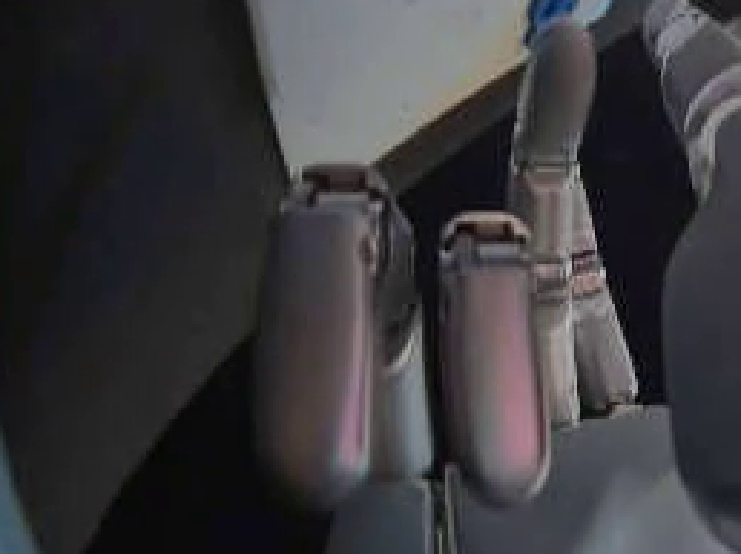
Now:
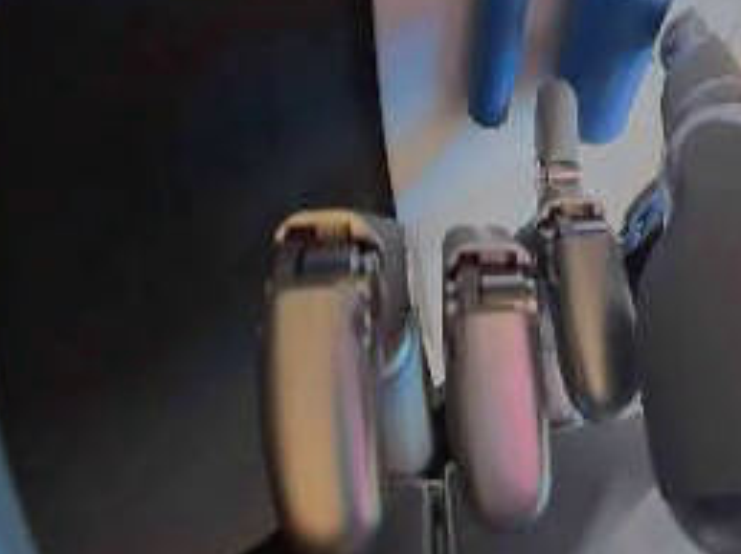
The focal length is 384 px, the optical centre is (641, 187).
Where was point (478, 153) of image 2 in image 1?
out of view
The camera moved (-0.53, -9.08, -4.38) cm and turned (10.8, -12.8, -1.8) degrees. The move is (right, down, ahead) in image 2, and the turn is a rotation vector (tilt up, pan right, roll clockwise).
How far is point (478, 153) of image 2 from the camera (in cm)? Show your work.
Match in image 1: out of view, so can't triangulate
Estimated depth ≈ 15.0 cm
